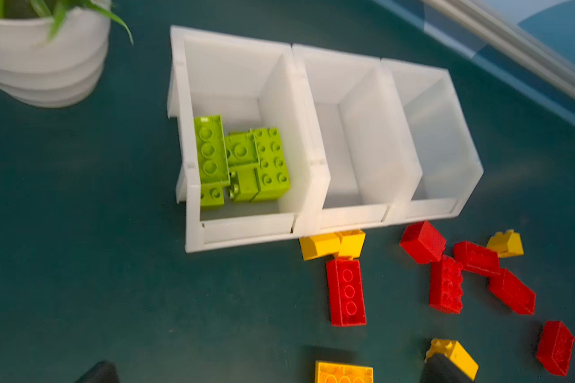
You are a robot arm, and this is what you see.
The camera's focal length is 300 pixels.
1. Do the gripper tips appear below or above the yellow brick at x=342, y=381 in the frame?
above
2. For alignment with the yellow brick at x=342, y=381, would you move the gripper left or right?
right
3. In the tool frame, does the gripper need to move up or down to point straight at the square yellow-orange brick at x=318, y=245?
down
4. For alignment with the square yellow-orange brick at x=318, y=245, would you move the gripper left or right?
right
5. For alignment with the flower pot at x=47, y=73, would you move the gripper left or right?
left
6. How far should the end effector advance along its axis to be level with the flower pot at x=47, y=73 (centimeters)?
approximately 17.7 cm
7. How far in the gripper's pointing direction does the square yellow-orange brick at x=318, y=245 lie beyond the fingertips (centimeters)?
approximately 19.6 cm
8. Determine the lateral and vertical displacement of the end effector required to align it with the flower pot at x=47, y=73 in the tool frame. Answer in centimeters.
15.7 cm left; 6.6 cm up
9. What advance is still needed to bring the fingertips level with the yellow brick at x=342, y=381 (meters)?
approximately 0.125 m
